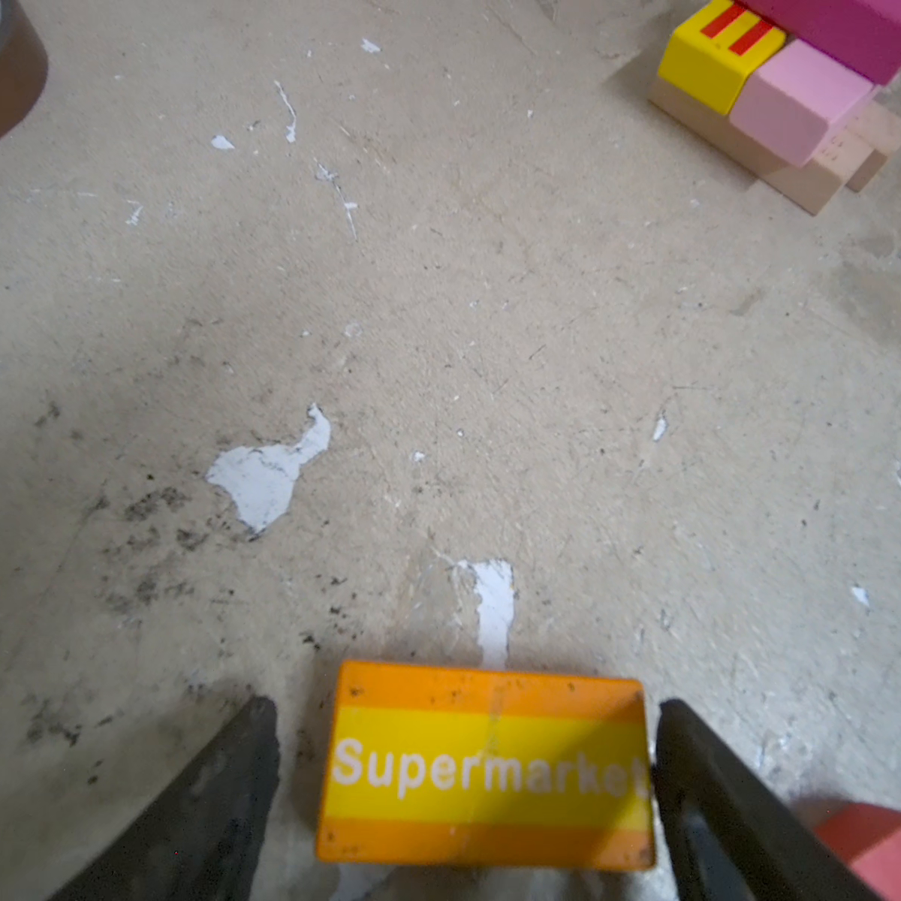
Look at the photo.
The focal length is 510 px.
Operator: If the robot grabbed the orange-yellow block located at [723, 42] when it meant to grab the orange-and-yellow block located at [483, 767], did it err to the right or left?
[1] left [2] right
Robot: 2
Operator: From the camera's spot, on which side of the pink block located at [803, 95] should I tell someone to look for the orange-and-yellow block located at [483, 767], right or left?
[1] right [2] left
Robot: 2
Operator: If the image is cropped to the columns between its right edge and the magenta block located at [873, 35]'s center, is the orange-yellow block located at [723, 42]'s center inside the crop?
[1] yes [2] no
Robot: 2
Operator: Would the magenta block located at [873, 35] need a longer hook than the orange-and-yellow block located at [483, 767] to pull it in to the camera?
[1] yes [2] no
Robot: 1
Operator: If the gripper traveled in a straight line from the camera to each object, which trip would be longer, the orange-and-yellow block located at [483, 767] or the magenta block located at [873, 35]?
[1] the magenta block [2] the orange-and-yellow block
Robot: 1
